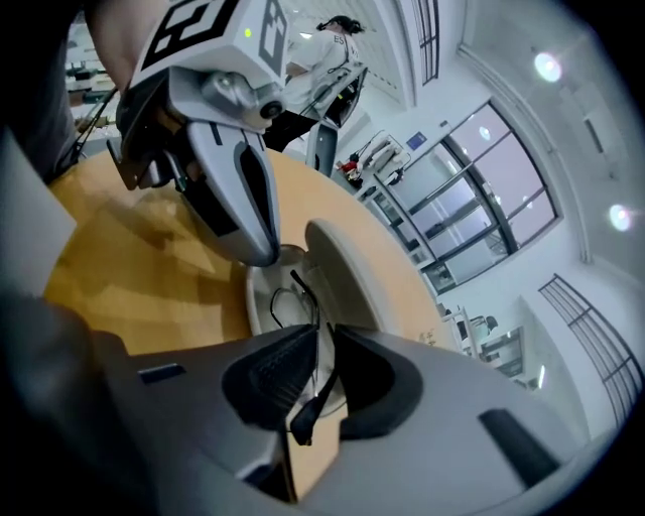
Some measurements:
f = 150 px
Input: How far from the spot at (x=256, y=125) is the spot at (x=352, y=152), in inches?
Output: A string stretched from the spot at (x=352, y=152) to the spot at (x=256, y=125) would measure 181.0 inches.
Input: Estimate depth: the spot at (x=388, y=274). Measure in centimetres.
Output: Relative to the camera, the spot at (x=388, y=274) sits at a depth of 36.8 centimetres.
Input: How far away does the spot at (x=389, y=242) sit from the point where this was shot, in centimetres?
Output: The distance from the camera to the spot at (x=389, y=242) is 51.1 centimetres.
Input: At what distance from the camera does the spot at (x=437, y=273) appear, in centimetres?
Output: Looking through the camera, the spot at (x=437, y=273) is about 369.5 centimetres away.
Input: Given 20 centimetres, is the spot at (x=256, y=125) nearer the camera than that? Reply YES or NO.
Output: YES
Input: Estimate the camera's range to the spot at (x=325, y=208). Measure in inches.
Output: Relative to the camera, the spot at (x=325, y=208) sits at a depth of 13.1 inches.
